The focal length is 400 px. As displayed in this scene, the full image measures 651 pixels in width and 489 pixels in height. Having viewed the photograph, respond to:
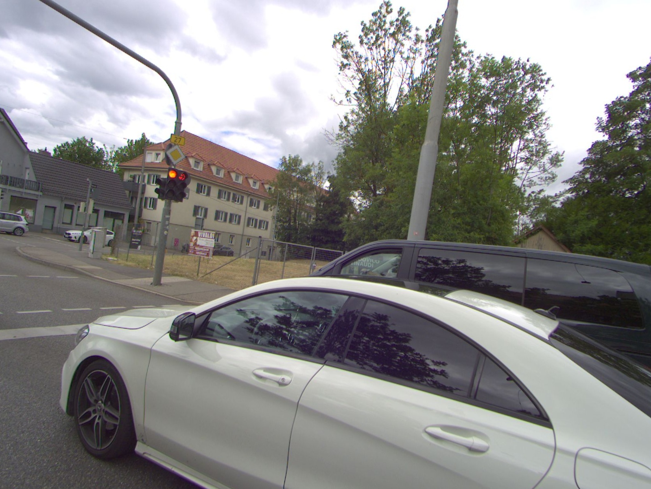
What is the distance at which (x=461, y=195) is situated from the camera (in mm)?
12789

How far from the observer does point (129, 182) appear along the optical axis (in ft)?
161

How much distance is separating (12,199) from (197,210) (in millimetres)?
19439

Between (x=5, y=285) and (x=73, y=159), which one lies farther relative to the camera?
(x=73, y=159)

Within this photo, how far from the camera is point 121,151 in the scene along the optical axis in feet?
191

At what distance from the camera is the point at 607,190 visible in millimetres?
21660

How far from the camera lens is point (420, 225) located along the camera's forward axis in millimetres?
9548

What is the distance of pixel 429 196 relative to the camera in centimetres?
959

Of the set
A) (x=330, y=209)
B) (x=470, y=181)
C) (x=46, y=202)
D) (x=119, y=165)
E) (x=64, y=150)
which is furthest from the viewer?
(x=119, y=165)

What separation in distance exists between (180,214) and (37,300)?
44.5 m

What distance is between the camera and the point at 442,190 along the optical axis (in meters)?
12.5

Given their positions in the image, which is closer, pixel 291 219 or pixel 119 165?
pixel 291 219

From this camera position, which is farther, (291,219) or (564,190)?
(291,219)

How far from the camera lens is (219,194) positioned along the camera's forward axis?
181ft

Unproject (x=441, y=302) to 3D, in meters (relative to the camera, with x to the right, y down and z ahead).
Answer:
(0.56, 0.27, 1.93)

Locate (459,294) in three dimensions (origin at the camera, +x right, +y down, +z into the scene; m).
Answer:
(0.72, 0.26, 2.16)

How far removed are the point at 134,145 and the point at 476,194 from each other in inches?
2390

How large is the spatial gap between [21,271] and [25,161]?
35086mm

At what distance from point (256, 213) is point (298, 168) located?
68.9 ft

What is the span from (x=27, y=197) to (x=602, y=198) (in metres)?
43.4

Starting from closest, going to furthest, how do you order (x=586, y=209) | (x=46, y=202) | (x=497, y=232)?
(x=497, y=232) → (x=586, y=209) → (x=46, y=202)

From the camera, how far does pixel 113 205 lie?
138 ft

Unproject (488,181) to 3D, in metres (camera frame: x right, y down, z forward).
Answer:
(4.68, -1.75, 11.71)
